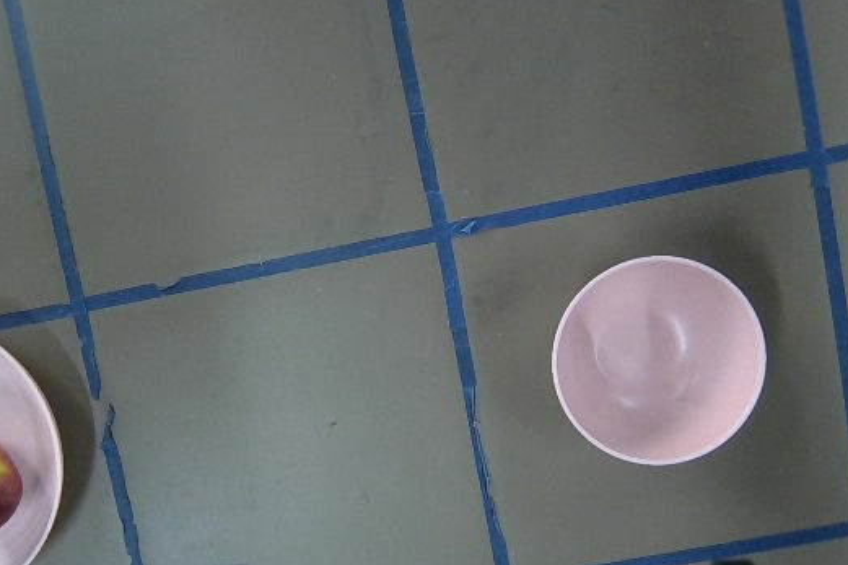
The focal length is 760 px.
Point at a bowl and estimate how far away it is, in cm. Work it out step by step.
Position in the image: (660, 347)
Edges: (583, 435), (734, 285)
Span in pixels = sqrt((734 - 583)^2 + (435 - 285)^2) = 213 px
Actual span ≈ 11.8 cm
Depth = focal length * actual span / span in pixels = 760 * 11.8 / 213 = 42.1 cm
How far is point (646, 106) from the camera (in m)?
0.457
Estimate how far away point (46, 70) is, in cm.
47.3
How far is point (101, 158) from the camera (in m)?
0.476
